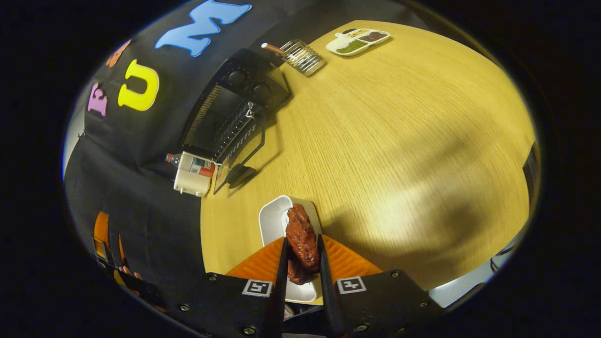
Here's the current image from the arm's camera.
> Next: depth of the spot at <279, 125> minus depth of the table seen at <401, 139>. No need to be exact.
187 millimetres.
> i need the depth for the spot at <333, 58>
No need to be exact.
276 millimetres.
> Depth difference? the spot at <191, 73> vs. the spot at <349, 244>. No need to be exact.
261 millimetres.
